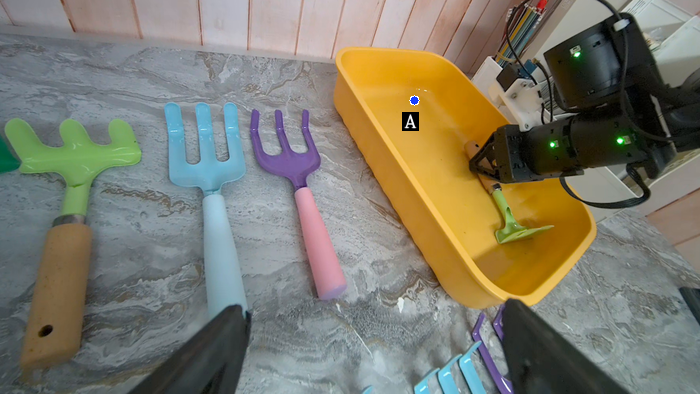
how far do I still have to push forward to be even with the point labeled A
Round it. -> 0.40 m
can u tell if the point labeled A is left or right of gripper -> right
